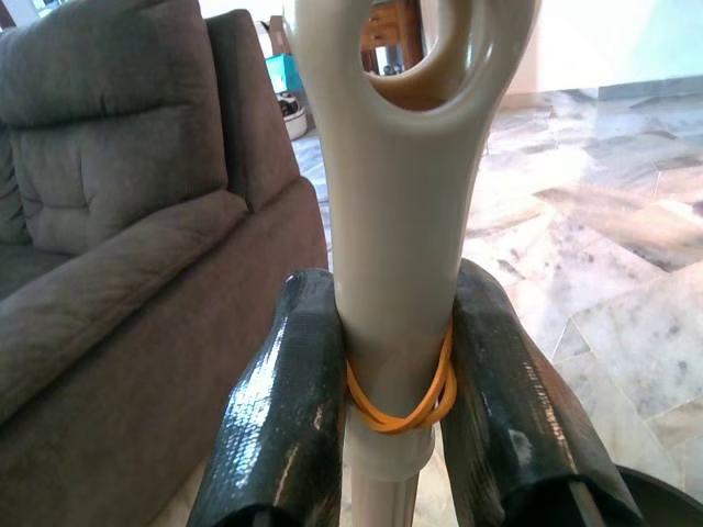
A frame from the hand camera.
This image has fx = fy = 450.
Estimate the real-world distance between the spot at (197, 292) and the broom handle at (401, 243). 818 millimeters
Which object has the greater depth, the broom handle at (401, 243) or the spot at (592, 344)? The spot at (592, 344)
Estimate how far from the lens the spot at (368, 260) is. 65 millimeters
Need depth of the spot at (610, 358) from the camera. 983 millimeters
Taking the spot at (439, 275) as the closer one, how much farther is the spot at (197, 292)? 755 millimeters
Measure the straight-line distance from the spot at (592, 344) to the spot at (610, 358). 51 millimeters
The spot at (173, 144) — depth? 828 millimeters
